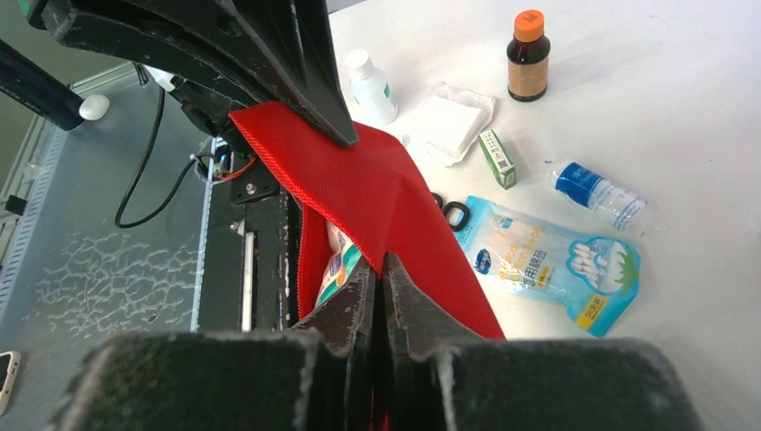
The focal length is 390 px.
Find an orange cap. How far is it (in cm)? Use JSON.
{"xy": [529, 20], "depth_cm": 38.2}
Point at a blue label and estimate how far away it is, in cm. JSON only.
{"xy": [577, 180], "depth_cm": 36.4}
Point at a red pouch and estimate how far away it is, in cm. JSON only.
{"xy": [357, 186], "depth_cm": 14.9}
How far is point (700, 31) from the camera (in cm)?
43.0
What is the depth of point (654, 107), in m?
0.407
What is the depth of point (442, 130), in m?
0.458
